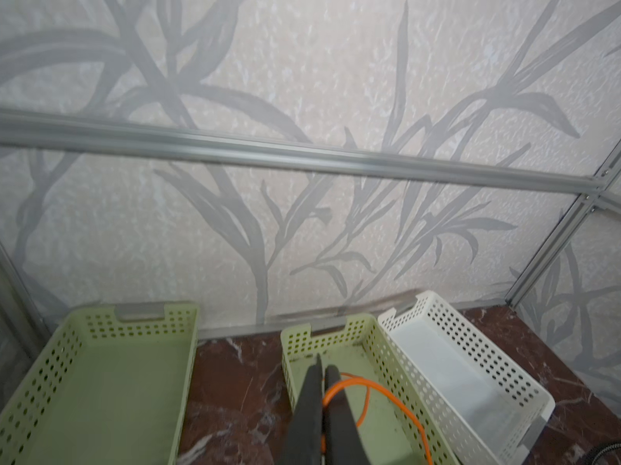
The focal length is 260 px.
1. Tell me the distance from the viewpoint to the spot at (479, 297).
It's 80.9 centimeters away.
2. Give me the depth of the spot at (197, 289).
Looks like 53.6 centimeters.
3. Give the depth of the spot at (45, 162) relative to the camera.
Estimated at 36.2 centimeters.
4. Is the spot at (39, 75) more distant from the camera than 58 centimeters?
Nope.
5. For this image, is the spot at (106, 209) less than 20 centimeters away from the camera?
Nope.
